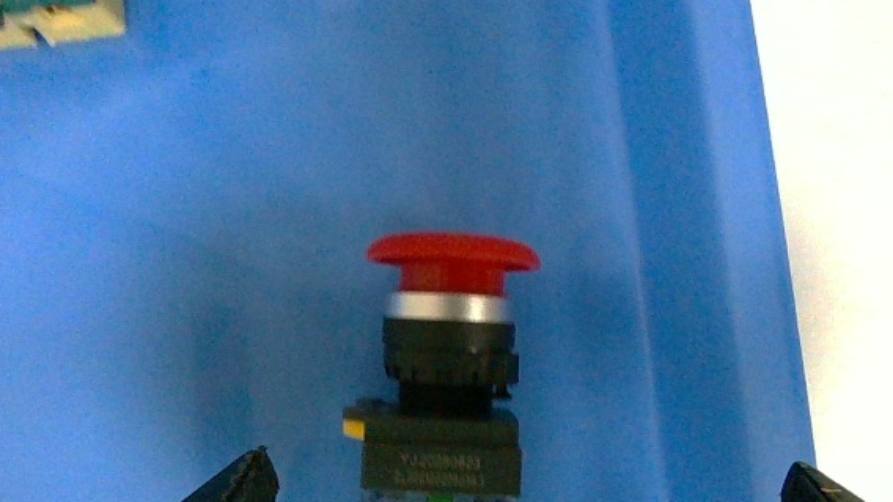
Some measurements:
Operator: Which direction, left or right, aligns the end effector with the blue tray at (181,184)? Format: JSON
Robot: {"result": "left"}
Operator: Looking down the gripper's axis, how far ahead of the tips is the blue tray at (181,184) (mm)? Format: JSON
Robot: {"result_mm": 82}
